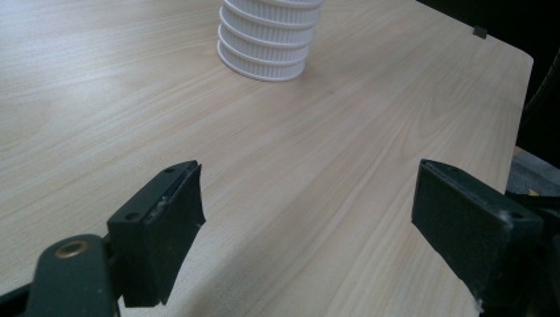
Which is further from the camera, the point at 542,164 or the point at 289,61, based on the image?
the point at 542,164

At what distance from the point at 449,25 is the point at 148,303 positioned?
1.789 ft

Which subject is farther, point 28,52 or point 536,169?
point 536,169

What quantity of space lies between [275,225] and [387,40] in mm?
302

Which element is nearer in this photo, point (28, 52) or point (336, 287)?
point (336, 287)

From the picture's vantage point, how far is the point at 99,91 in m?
0.185

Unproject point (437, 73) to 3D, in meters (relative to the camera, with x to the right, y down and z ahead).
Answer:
(0.177, -0.096, 0.320)

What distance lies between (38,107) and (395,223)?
21.9cm

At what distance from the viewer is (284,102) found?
222mm

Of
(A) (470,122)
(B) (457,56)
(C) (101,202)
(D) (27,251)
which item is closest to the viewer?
(D) (27,251)

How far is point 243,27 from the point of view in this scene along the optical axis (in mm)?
206

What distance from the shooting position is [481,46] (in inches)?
16.41

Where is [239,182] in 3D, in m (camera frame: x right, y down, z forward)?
(-0.023, 0.014, 0.163)

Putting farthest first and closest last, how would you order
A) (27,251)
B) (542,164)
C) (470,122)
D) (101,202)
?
(542,164), (470,122), (101,202), (27,251)

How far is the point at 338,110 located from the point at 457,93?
0.516ft

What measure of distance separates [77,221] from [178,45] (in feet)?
0.548

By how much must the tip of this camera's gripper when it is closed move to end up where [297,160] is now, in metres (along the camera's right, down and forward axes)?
(0.002, -0.006, 0.071)

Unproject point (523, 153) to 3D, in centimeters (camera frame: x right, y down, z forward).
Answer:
(121.4, -2.4, 141.8)

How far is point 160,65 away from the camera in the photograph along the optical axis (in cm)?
21.8

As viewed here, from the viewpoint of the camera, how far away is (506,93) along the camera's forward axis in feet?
1.070

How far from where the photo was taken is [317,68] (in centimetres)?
26.8

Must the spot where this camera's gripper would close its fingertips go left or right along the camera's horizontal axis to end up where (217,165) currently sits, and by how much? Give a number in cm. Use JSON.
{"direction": "left", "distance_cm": 4.6}

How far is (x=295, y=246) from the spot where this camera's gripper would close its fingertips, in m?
0.048

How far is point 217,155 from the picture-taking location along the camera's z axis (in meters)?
0.173

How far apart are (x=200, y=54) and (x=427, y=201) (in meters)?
0.212

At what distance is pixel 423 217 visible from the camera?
0.091 meters

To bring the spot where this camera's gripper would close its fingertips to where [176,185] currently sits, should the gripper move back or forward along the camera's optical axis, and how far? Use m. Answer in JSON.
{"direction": "back", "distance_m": 0.034}
